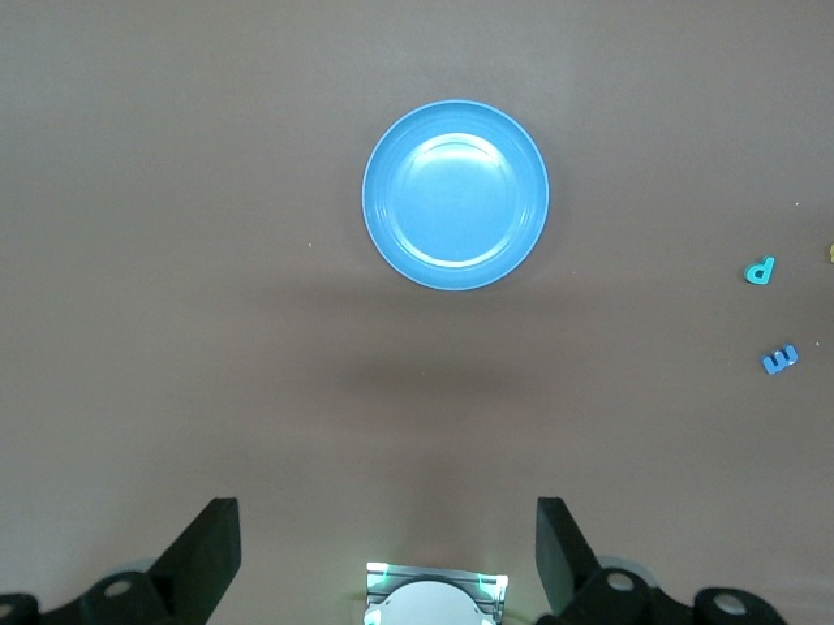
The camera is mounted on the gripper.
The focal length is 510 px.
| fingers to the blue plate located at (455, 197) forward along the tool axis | 40 centimetres |
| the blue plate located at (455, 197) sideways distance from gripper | 5 centimetres right |
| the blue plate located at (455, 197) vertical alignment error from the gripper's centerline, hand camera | 16 centimetres up |
